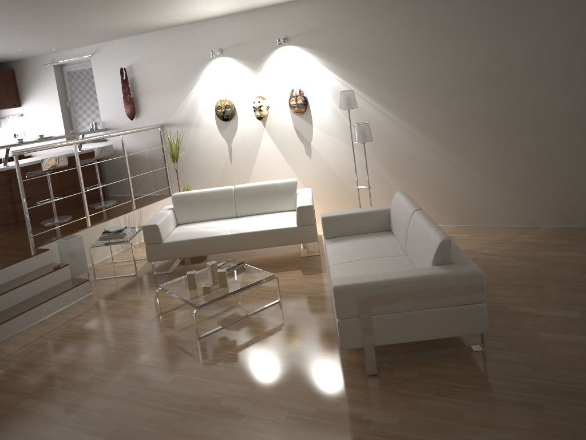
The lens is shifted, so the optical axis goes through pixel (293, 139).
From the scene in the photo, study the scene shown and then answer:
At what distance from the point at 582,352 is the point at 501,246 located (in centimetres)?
191

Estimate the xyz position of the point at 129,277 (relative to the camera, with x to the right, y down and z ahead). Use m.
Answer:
(-1.75, 1.47, 5.36)

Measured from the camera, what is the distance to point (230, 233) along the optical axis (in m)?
5.14

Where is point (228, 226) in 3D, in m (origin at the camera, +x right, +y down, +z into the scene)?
(-0.69, 0.92, 5.34)

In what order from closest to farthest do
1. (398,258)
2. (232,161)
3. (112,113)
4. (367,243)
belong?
1. (398,258)
2. (367,243)
3. (232,161)
4. (112,113)

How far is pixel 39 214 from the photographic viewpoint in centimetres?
680

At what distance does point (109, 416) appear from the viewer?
2954 millimetres

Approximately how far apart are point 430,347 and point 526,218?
8.65 feet

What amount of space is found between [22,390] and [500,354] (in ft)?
10.2

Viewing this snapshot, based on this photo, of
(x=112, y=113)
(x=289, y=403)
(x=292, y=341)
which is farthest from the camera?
(x=112, y=113)

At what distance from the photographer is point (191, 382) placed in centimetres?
320

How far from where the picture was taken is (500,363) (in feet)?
9.76

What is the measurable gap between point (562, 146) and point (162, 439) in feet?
14.5

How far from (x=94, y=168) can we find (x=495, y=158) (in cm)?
572

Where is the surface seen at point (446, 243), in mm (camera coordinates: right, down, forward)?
(941, 639, 3080)

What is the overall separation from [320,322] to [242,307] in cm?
77

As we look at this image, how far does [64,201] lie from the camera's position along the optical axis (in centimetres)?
717

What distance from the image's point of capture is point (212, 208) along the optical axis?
5.72 meters

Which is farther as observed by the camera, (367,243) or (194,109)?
(194,109)

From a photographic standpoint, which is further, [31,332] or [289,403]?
[31,332]

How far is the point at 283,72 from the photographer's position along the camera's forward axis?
247 inches

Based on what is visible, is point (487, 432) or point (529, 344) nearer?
point (487, 432)

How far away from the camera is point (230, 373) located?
3242mm
